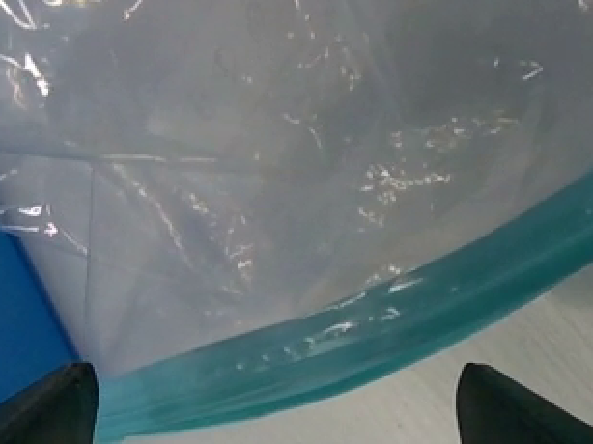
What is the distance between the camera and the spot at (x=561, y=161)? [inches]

About 6.1 in.

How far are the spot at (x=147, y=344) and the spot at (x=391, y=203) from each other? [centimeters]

About 11.0 cm.

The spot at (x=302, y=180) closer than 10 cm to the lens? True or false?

False.

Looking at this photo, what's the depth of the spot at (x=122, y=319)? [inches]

About 10.0 in.

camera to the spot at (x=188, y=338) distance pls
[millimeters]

About 239 mm.

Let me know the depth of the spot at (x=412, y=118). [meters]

About 0.171 m.

